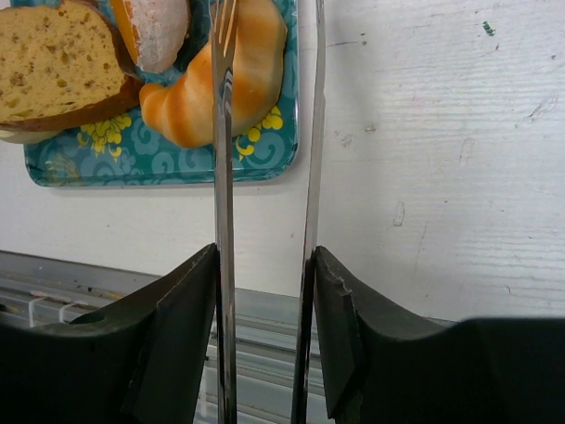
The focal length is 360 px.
Tell me which of the spot at pixel <152, 126> and the croissant at <249, 61> is more distant from the lens.
Answer: The spot at pixel <152, 126>.
Is it the case that the spot at pixel <128, 186> lies farther from the camera than the spot at pixel <106, 44>? True or false?
Answer: True.
What's the camera depth reading for the spot at pixel <545, 30> in centimeters?
Answer: 17.0 centimetres.
How far from the camera would you say the spot at pixel <523, 67> is in centimeters?
Answer: 17.5 centimetres.
hey which is further back, the spot at pixel <198, 49> or the spot at pixel <557, 107>
Answer: The spot at pixel <198, 49>.
Now find how far the croissant at <249, 61> is from the spot at pixel <557, 107>. (in centimeters)
Answer: 15.4 centimetres.
